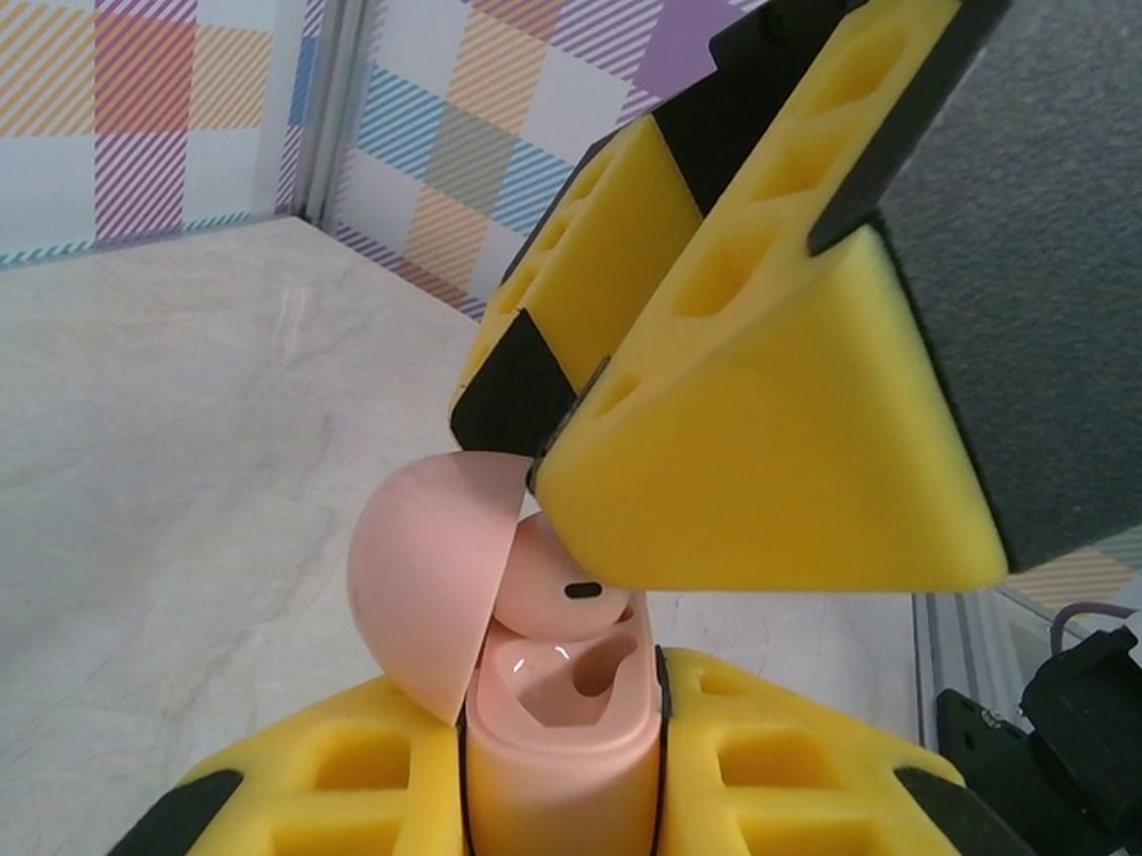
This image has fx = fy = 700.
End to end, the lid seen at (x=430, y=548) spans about 25 millimeters.
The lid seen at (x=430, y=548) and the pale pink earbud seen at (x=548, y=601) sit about 14 millimeters from each other.
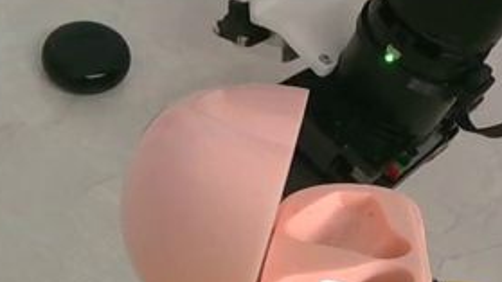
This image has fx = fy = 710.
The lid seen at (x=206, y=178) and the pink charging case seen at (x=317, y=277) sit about 19 millimeters from each other.
